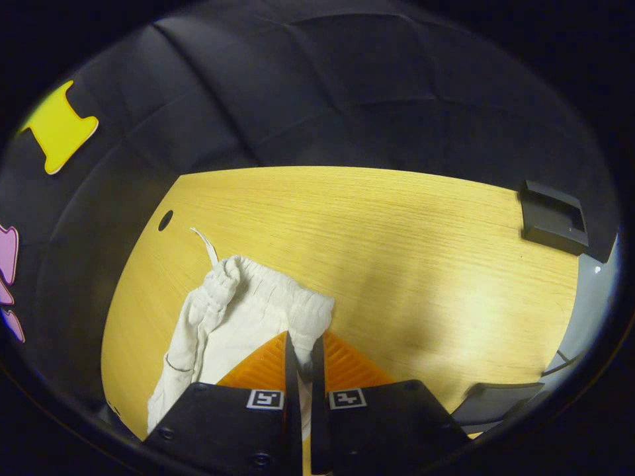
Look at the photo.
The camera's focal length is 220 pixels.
(1) Tell me which of the point at (401, 207) and the point at (379, 305) is more distant from the lens. Use a full sentence.
Solution: From the camera's viewpoint, the farther of the point at (401, 207) and the point at (379, 305) is the point at (401, 207).
(2) From this vantage point, how far off is the point at (407, 282)? Give it in cm. Answer in a sentence.
Solution: The distance between the camera and the point at (407, 282) comes out to 13.8 cm.
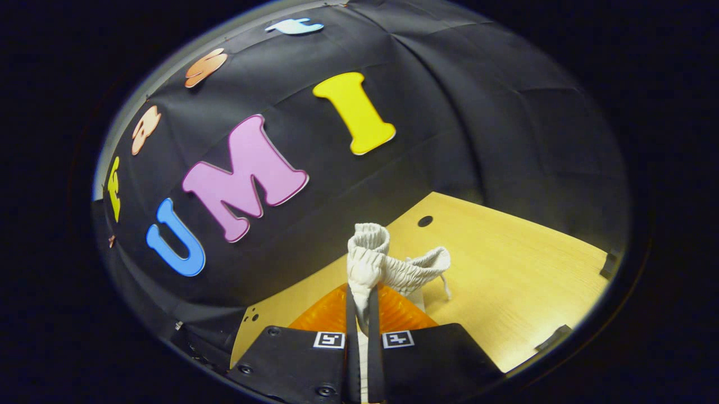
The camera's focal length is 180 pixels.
(3) From this vantage point, how far off is the point at (364, 220)? Give it in cm. Answer in a sentence.
Solution: The distance between the camera and the point at (364, 220) comes out to 60.7 cm.
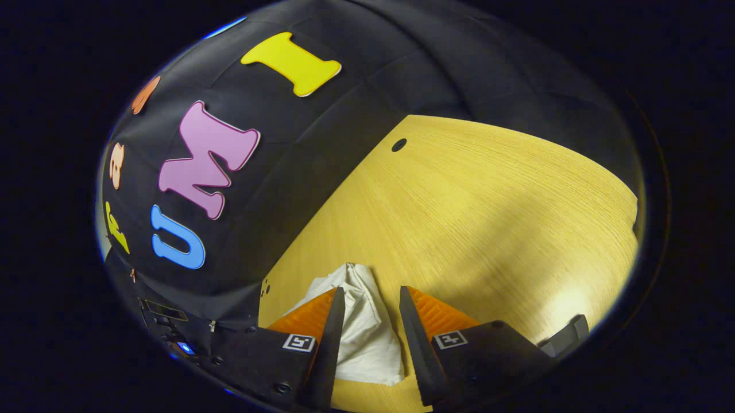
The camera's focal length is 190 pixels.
(4) From this vantage point, how far off is the point at (472, 281)? Give it in cm. Answer in a sentence.
Solution: The distance between the camera and the point at (472, 281) comes out to 16.6 cm.
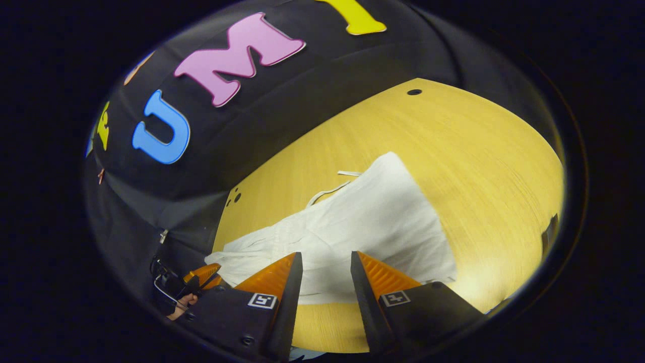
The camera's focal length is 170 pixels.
(5) From this vantage point, how far off is the point at (295, 99)? Give it in cm. Answer in a sentence.
Solution: The distance between the camera and the point at (295, 99) comes out to 45.4 cm.
